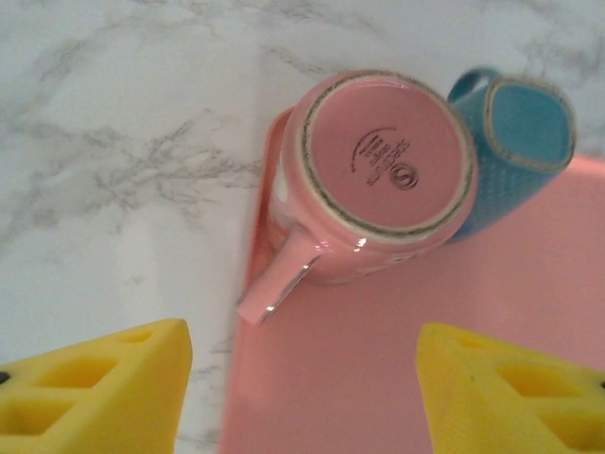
**Looking at this photo directly, which side of the picture is the light blue mug at [520, 118] on, left or right?**
Right

**Which vertical edge of the picture, left or right, is furthest from the light blue mug at [520, 118]?**
Left

